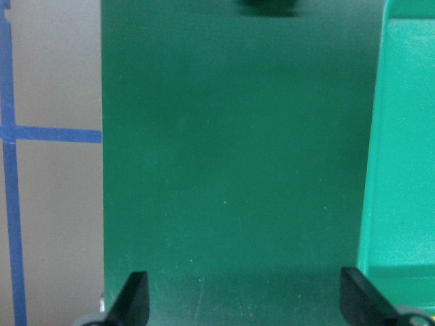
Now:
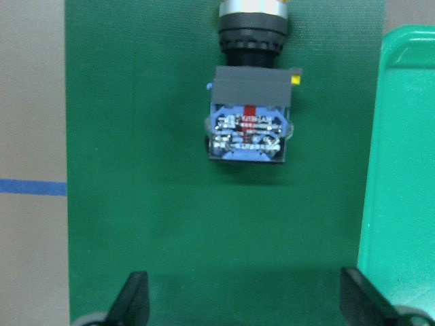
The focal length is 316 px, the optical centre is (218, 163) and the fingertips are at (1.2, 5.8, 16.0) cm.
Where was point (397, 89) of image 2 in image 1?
[400, 39]
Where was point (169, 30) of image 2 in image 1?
out of view
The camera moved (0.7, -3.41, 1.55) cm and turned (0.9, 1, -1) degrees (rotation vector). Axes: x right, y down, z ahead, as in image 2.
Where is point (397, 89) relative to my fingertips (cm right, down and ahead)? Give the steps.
Same point in image 1: (400, 39)
Lens distortion: small
Without the rotation = (400, 39) rotated by (-0.9, -1, 1) degrees = (394, 49)
Disparity in y = 49 − 89 = -40 px
Pixels from centre = 49 − 163 = -114 px
Depth = (focal length × move down − pixels from centre × move ahead) ÷ disparity = (316 × (-3.41) − (-114) × 1.55) ÷ (-40) = (-1077.56 − (-176.7)) ÷ (-40) = -900.86 ÷ (-40) = 22.5 cm
Right of the camera = (x − centre x) × depth ÷ focal length = (397 − 218) × 22.5 ÷ 316 = 12.7 cm
Down from the camera = (y − centre y) × depth ÷ focal length = (89 − 163) × 22.5 ÷ 316 = -5.3 cm
From the fingertips = (right, down, depth) − fingertips = (12.7, -5.3, 22.5) − (1.2, 5.8, 16.0) = (11.5, -11.1, 6.5) cm
Between the fingers? no
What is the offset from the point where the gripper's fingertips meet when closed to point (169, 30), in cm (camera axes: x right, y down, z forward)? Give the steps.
Same point in image 1: out of view, so can't triangulate
Depth by eye ≈ 15.1 cm
Right of the camera = (x − centre x) × depth ÷ focal length = (169 − 218) × 15.1 ÷ 316 = -2.3 cm
Down from the camera = (y − centre y) × depth ÷ focal length = (30 − 163) × 15.1 ÷ 316 = -6.4 cm
From the fingertips = (right, down, depth) − fingertips = (-2.3, -6.4, 15.1) − (1.2, 5.8, 16.0) = (-3.5, -12.2, -0.9) cm
Between the fingers? no
